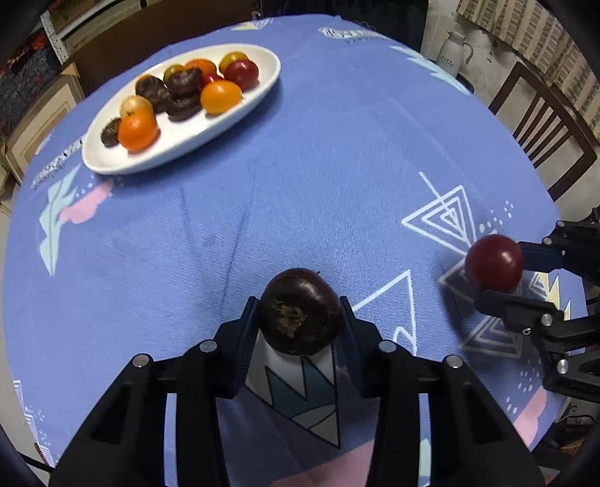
Input: Which one is closer to the lens, the spot at 137,194 or the spot at 337,58, in this image?
A) the spot at 137,194
B) the spot at 337,58
Output: A
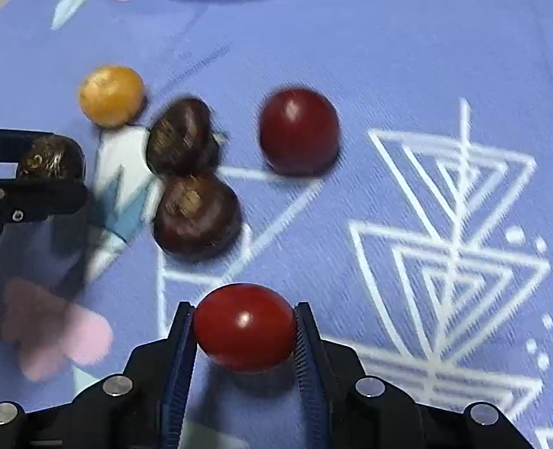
Input: Which one is closer to the lens, the spot at 543,50 or the spot at 37,14, in this image?
A) the spot at 543,50
B) the spot at 37,14
Output: A
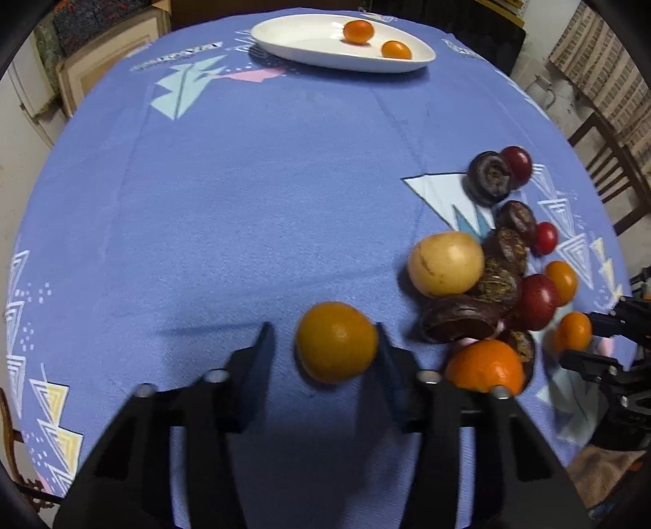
Input: Which one is closer to the lens, the spot at 235,95 or the spot at 350,336, in this image?
A) the spot at 235,95
B) the spot at 350,336
Output: B
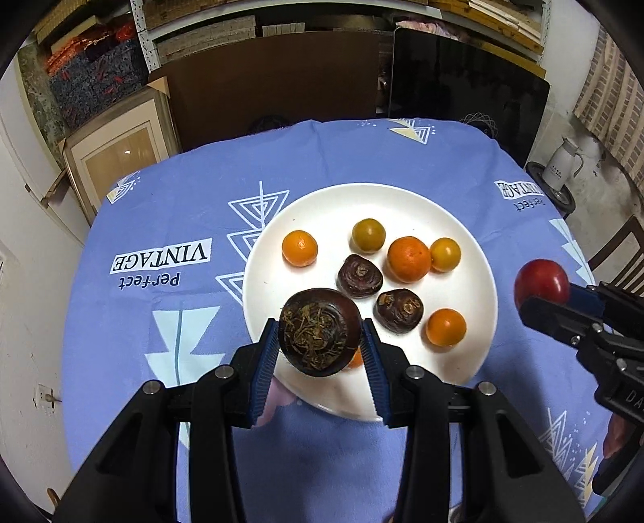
Input: Which one is closer to the lens, the spot at 500,324 or the spot at 152,159, in this image?
A) the spot at 152,159
B) the spot at 500,324
Output: B
